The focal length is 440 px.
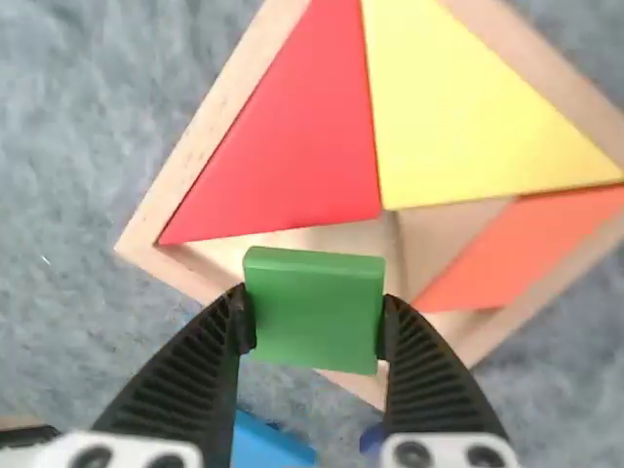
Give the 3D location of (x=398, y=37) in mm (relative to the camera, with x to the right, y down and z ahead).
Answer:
(23, -49, 114)

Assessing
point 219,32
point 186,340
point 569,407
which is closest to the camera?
point 186,340

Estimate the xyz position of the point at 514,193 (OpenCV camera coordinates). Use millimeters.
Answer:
(62, -10, 132)

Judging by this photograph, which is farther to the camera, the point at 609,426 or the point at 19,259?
the point at 609,426

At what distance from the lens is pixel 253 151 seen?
127 mm

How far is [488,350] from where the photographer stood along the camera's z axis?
0.157m

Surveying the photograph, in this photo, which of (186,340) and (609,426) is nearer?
(186,340)

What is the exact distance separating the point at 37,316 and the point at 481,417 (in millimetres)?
155

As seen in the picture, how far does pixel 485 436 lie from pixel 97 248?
12.9 centimetres

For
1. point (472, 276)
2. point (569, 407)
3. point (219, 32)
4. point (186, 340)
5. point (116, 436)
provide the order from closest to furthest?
1. point (116, 436)
2. point (186, 340)
3. point (219, 32)
4. point (472, 276)
5. point (569, 407)

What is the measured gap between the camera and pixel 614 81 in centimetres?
12.5

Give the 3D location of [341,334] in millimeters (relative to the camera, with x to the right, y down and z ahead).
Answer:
(9, 28, 115)

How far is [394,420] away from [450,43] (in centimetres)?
9.2

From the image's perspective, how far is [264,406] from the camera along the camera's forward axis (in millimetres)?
181

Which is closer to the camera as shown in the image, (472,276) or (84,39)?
(84,39)

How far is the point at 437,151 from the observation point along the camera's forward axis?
0.412ft

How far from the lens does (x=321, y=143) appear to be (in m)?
0.125

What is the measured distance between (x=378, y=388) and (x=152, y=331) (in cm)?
8.7

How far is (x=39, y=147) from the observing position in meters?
0.136

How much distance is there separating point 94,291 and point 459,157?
13.0cm

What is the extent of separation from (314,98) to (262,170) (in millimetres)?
25

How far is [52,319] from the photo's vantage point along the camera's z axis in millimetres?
164

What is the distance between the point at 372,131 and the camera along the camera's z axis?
12.5 centimetres
